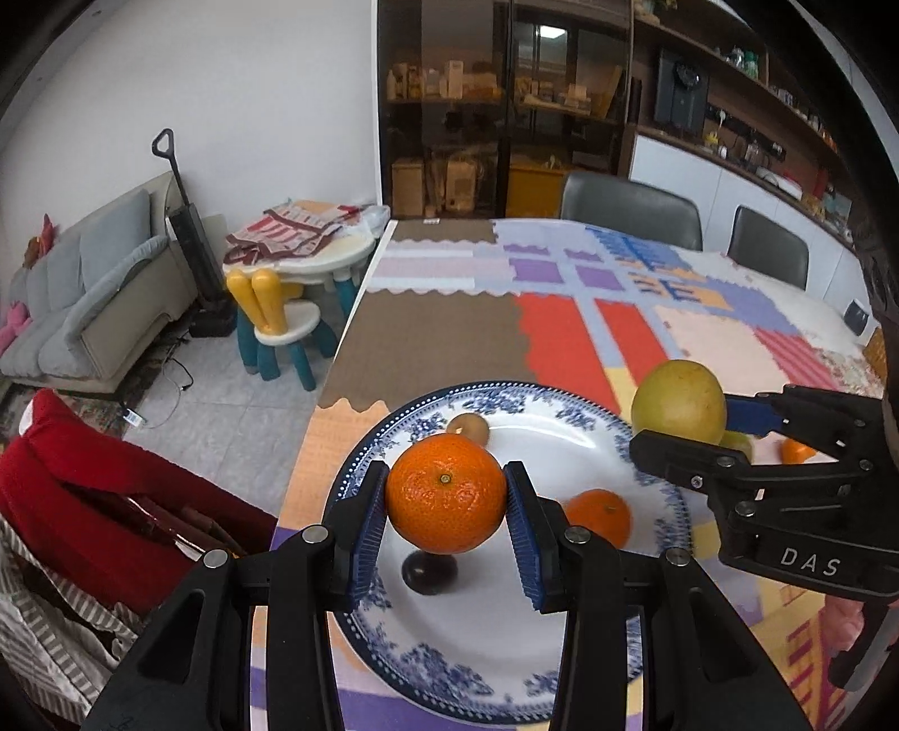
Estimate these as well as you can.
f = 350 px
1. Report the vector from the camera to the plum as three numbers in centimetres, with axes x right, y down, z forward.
(-0.7, 8.8, 14.4)
